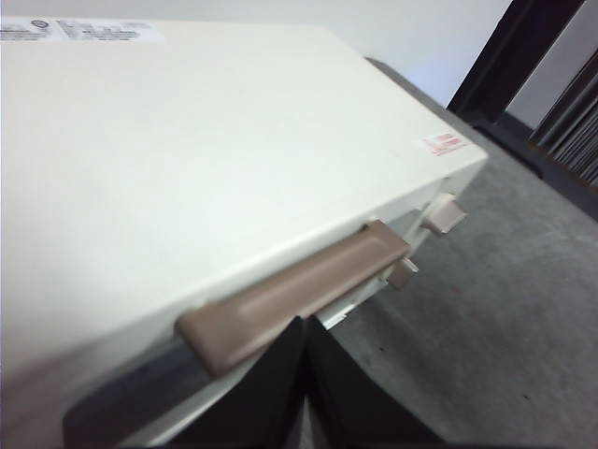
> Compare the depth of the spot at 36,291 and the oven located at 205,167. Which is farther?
The oven located at 205,167.
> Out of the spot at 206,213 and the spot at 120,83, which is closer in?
The spot at 206,213.
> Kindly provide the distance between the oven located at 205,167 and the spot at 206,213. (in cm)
3.2 cm.
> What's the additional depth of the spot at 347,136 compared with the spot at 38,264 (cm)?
13.6 cm.
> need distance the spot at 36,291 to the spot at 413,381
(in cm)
36.6 cm.
